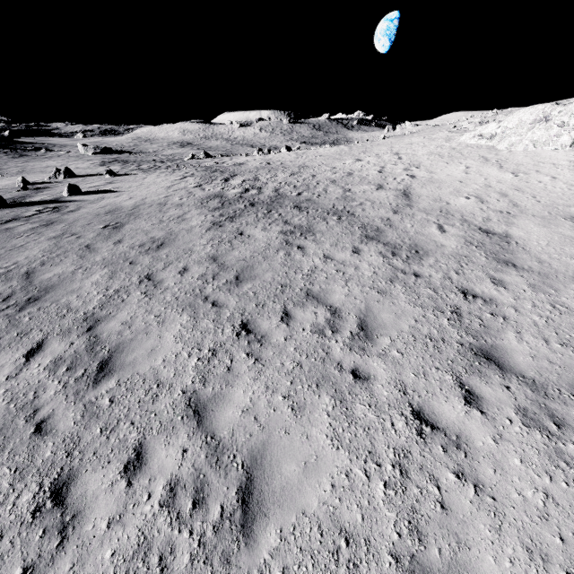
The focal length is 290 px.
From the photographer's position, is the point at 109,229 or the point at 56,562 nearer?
the point at 56,562

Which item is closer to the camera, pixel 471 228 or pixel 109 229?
pixel 471 228

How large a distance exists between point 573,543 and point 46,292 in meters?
12.0

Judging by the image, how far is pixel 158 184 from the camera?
71.8 feet

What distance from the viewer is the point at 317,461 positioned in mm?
4469

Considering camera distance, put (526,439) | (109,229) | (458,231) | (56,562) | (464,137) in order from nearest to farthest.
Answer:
1. (56,562)
2. (526,439)
3. (458,231)
4. (109,229)
5. (464,137)

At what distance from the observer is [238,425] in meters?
4.99

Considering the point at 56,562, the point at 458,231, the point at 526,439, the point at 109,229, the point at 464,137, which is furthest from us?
the point at 464,137

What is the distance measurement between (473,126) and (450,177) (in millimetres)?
12876

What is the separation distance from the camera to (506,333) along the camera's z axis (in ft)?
20.9

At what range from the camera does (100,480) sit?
438 cm

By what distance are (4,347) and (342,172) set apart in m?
20.5

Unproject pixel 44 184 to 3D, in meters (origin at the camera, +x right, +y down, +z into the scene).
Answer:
(-22.72, -9.62, 26.88)

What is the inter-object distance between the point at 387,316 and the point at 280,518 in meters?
4.75

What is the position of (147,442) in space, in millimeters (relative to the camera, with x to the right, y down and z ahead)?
(-2346, 2618, 4828)

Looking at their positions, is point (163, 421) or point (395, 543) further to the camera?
point (163, 421)

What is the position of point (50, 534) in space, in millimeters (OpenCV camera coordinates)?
(-3186, 3331, 3869)

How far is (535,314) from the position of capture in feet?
22.1

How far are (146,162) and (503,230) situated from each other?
51.8 meters

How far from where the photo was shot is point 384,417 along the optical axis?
16.3 feet

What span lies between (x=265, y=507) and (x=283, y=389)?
6.15 feet

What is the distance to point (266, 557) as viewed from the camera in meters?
3.61

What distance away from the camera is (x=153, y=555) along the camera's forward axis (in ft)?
12.1
